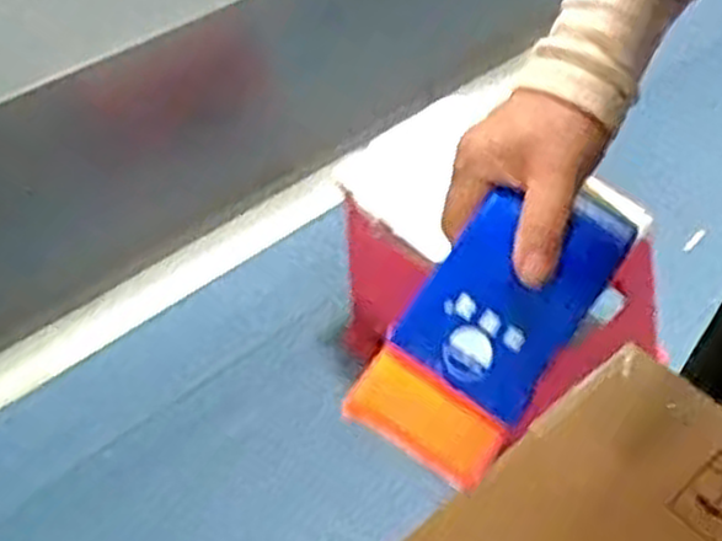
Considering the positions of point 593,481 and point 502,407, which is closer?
point 502,407

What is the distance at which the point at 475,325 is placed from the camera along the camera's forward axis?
436 millimetres

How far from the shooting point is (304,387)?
4.245 ft

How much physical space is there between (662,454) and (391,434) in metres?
0.186

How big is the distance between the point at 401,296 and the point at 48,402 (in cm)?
46.8

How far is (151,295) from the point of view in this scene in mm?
1406

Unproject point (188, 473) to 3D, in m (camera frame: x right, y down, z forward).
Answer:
(-0.198, 0.246, 1.233)

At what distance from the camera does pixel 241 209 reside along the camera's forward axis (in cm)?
143.9

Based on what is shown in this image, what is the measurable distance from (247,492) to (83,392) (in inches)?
10.37

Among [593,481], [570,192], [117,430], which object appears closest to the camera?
[570,192]

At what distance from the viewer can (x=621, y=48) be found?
0.429 m

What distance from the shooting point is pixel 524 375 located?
1.423ft

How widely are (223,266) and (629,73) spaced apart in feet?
3.479

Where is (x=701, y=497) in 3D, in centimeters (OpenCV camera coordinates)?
(19.4, 13.1, 51.6)

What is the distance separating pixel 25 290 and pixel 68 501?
285 mm

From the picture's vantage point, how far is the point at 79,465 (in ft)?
4.042

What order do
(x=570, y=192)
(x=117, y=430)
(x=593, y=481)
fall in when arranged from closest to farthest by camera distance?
(x=570, y=192), (x=593, y=481), (x=117, y=430)

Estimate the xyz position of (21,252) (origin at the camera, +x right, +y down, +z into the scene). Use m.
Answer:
(-0.413, -0.026, 1.304)

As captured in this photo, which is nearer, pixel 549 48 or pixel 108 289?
pixel 549 48

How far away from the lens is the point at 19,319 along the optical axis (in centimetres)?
133.1

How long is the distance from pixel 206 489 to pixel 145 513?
0.070m

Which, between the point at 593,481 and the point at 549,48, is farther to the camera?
the point at 593,481

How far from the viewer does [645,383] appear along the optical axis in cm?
57.0
